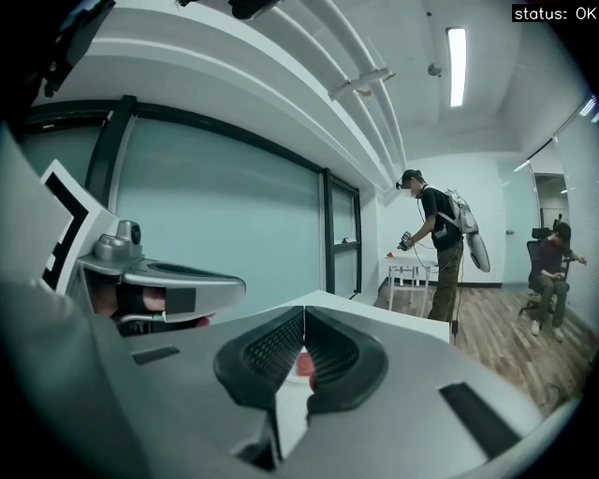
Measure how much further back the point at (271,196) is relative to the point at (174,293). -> 96.3 centimetres.
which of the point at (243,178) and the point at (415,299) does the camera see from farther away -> The point at (415,299).
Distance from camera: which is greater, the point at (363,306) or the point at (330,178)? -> The point at (330,178).
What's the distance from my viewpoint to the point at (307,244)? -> 136.1 centimetres.
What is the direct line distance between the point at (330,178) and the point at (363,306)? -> 132.8 centimetres.
